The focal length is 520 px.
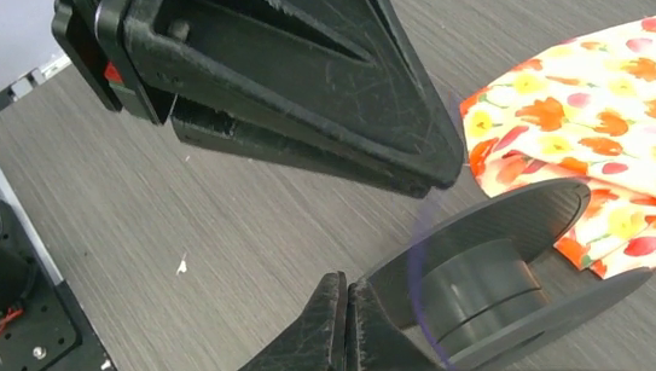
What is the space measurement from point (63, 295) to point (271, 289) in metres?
0.210

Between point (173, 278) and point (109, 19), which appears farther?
point (173, 278)

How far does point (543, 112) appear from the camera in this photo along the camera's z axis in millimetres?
471

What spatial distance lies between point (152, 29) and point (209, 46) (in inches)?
0.65

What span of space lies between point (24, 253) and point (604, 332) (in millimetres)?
547

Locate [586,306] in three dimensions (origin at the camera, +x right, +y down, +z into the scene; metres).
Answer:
(0.141, 0.066, 0.272)

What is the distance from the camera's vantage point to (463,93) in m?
0.538

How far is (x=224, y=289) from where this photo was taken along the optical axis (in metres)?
0.489

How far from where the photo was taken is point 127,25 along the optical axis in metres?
0.105

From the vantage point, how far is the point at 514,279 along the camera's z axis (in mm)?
312

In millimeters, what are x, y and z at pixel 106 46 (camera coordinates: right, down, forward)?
(-44, -28, 110)

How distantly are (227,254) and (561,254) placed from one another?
1.006 ft

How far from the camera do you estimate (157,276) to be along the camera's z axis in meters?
0.508

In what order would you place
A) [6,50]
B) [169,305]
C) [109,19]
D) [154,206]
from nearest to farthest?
[109,19] < [169,305] < [154,206] < [6,50]

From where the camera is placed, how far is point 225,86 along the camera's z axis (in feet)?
0.378

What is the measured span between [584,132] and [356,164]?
37.8 centimetres

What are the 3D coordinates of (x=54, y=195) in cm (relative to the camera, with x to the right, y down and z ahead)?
(-29.1, 1.2, 57.5)

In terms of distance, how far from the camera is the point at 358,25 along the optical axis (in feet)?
0.426

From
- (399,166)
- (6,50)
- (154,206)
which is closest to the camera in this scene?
(399,166)

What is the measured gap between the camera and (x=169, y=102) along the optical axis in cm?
15.1

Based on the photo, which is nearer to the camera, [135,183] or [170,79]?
[170,79]

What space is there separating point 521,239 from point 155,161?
1.282ft
